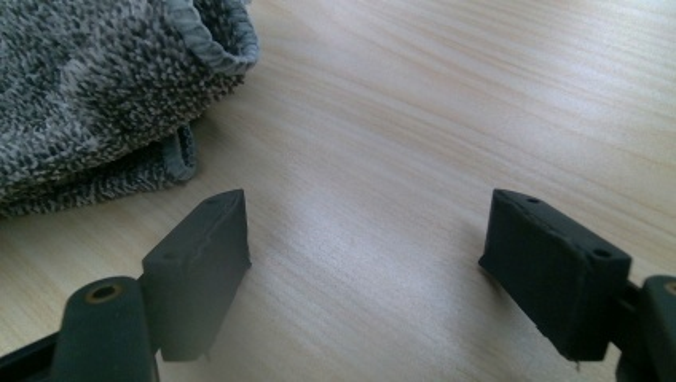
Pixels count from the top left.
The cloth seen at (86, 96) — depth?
around 3.0 inches
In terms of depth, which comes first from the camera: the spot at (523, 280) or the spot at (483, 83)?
the spot at (523, 280)
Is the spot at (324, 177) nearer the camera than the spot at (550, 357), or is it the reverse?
the spot at (550, 357)
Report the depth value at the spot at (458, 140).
around 5.0 inches
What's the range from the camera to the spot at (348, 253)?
around 4.2 inches
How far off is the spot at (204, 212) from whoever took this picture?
around 3.1 inches
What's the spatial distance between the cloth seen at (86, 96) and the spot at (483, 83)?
around 5.3 inches
